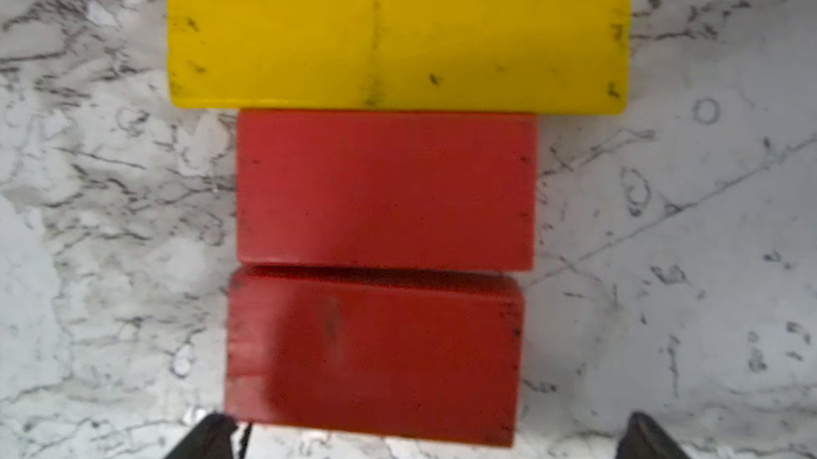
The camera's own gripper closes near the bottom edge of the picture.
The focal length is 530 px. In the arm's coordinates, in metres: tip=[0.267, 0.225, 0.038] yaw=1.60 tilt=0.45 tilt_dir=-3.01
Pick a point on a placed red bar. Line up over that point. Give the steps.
Placed red bar: at (357, 350)
Spot straight below the gripper: (436, 437)
Error right in the image ~ -0.016 m
Error up in the image ~ 0.015 m
Image right, in the arm's axes = (cos(yaw), sin(yaw)) = (cos(1.60), sin(1.60)) = (-0.029, 1.000)
Image up, in the arm's axes = (-sin(yaw), cos(yaw)) = (-1.000, -0.029)
Move = error right * image right + error up * image up = -0.016 * (-0.029, 1.000) + 0.015 * (-1.000, -0.029) = (-0.015, -0.016) m
Goal = tip + move = (0.267, 0.225) + (-0.015, -0.016) = (0.252, 0.209) m
Length of the move = sqrt((-0.015)**2 + (-0.016)**2) = 0.022 m
Lined up before moving (within 0.02 m)? 0.022 >= 0.02, so no
